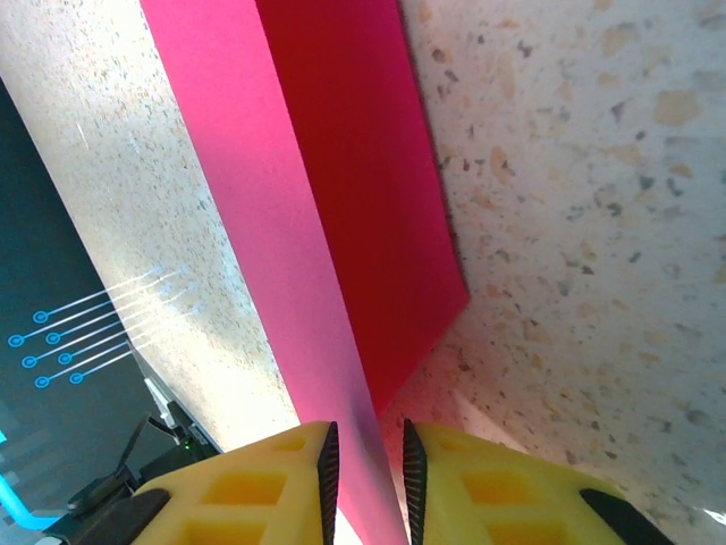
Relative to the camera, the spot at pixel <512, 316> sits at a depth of 80 mm.
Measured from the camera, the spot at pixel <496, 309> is 83 mm away.
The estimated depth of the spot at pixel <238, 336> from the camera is 219 mm.
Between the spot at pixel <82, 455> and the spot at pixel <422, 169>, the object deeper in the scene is the spot at pixel <82, 455>.
